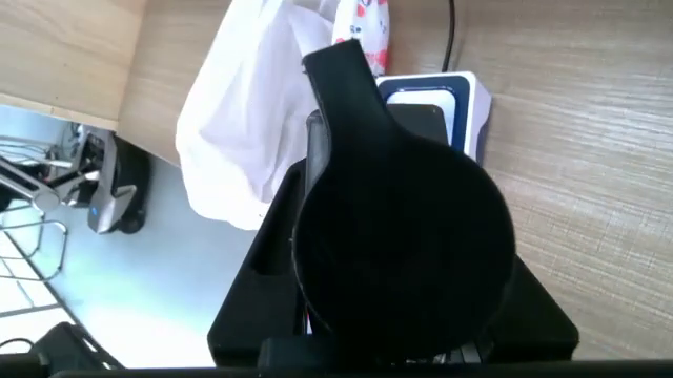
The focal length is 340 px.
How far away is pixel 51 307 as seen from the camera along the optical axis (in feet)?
7.567

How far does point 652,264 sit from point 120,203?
2.038 m

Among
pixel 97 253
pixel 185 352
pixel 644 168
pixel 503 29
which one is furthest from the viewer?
pixel 97 253

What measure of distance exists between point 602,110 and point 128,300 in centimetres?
227.8

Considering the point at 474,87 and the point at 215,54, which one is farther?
the point at 215,54

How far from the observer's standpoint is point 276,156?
43.6 cm

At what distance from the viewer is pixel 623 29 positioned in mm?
262

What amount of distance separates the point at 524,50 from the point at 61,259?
3.138 m

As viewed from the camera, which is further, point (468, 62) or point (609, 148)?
point (468, 62)

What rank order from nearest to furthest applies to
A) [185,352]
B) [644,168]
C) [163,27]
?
[644,168] < [163,27] < [185,352]

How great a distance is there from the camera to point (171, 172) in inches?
72.39

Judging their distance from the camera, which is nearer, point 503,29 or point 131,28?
point 503,29

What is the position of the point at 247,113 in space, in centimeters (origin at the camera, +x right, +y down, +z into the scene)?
(-11.2, -9.5, 43.8)

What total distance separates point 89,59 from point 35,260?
9.452 ft

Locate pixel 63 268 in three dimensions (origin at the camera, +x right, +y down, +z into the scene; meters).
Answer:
(-1.957, 0.581, 2.438)

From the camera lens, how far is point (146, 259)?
1.885m

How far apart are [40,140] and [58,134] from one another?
0.579 feet

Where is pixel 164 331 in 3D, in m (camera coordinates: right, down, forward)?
(-0.867, 0.731, 1.724)

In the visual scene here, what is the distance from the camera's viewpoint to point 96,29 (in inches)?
25.16

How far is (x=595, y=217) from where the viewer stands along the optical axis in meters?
0.259

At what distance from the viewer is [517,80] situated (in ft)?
0.982

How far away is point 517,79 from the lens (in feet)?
0.983

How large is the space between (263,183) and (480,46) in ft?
0.961
